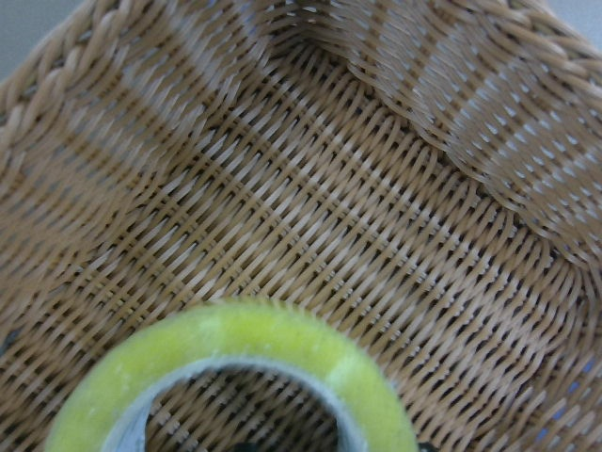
At what distance from the camera does the surface at (x=67, y=409) appear, in centimeters? Answer in JSON. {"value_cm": 11.8}
Quick one: depth of the surface at (x=92, y=29), in centimeters? Answer in JSON. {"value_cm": 12.8}
Of the two, the surface at (x=5, y=419) and the surface at (x=90, y=405), which one is farther back? Answer in JSON. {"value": "surface at (x=5, y=419)"}
Guess how far the surface at (x=140, y=163) is from the lens. Give it in centimeters. Answer in JSON. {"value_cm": 16.8}
